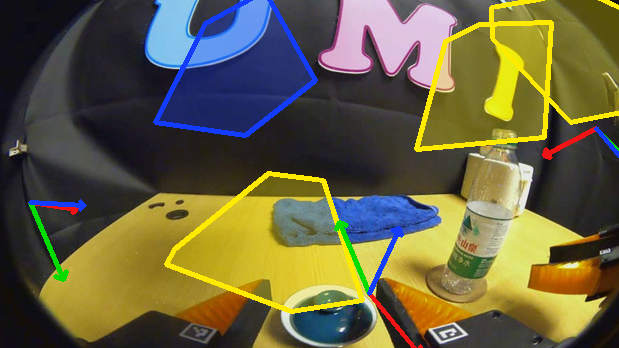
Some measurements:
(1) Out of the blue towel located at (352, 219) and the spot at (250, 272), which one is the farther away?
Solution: The blue towel located at (352, 219).
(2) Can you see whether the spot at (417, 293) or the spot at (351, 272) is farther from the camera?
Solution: The spot at (351, 272).
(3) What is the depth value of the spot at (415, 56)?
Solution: About 361 mm.
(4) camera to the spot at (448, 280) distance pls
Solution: About 192 mm.
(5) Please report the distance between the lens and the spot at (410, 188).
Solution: About 523 mm.
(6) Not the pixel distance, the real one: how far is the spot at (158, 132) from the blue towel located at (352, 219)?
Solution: About 459 mm.
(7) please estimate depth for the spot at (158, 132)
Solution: About 395 mm.
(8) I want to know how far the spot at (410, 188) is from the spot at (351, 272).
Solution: About 359 mm.
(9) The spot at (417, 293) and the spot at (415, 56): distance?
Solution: About 480 mm.
